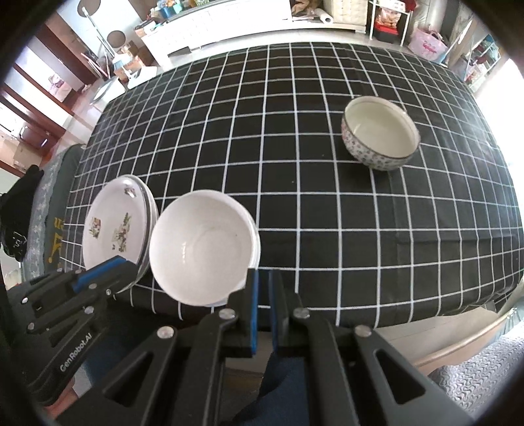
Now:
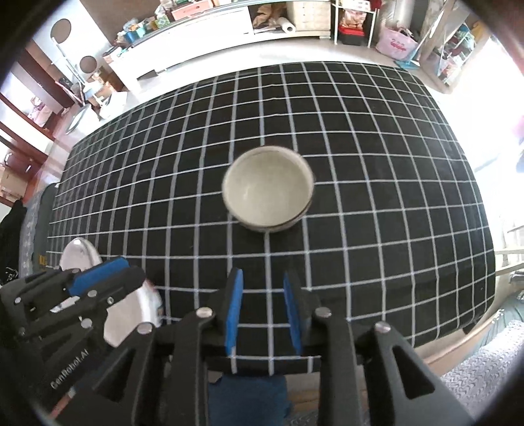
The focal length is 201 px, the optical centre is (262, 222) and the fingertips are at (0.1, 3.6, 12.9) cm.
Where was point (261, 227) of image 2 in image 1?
[388, 158]
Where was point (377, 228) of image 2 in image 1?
[450, 185]
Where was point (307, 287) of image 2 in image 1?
[409, 228]
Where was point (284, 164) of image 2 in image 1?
[389, 115]
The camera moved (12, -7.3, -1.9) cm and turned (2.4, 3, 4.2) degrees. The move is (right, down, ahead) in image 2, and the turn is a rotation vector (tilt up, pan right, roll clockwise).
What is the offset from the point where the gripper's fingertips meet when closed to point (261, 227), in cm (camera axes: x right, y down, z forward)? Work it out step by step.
Match in image 1: (388, 158)
Lens distortion: too large to triangulate
Depth by eye ≈ 21.4 cm
Right of the camera = (x - centre x) · depth / focal length = (261 - 262) · 21.4 / 201 = -0.1 cm
Down from the camera = (y - centre y) · depth / focal length = (227 - 222) · 21.4 / 201 = 0.5 cm
Offset = (right, down, depth) - fingertips = (-0.1, 0.5, 21.4) - (0.1, 3.6, 12.9) = (-0.2, -3.1, 8.5) cm
If I closed now, would that point be between the fingertips? no
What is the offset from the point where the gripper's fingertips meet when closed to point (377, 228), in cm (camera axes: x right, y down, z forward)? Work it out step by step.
Match in image 1: (450, 185)
Lens distortion: too large to triangulate
Depth by eye ≈ 24.8 cm
Right of the camera ≈ 16.0 cm
Down from the camera ≈ 0.8 cm
Offset = (right, down, depth) - fingertips = (16.0, 0.8, 24.8) - (0.1, 3.6, 12.9) = (15.9, -2.8, 11.9) cm
If I closed now, would that point be between the fingertips? no
